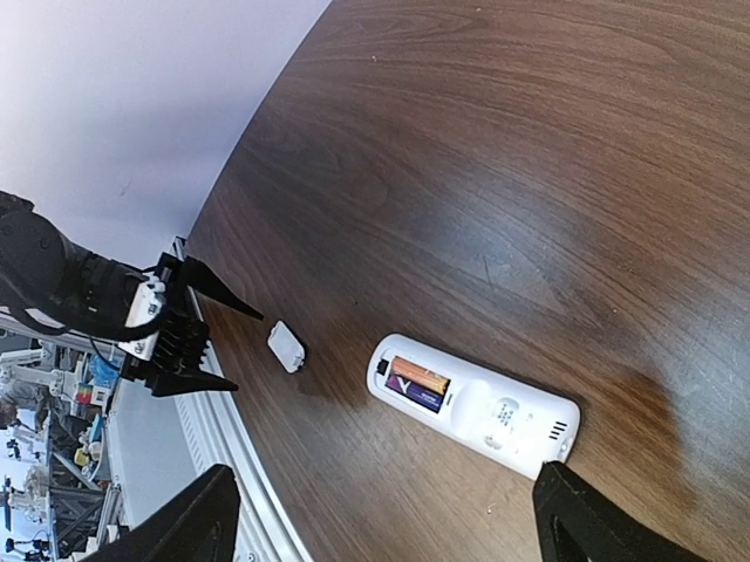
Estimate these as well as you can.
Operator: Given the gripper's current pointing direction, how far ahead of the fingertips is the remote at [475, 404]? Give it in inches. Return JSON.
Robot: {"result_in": 3.8}
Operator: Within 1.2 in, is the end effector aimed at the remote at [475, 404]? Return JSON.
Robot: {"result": false}
